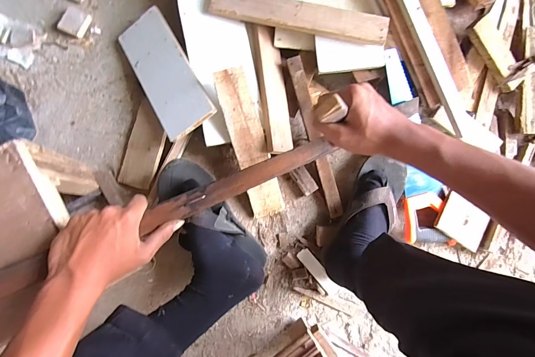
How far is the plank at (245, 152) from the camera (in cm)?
59.9
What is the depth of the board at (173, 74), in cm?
59.3
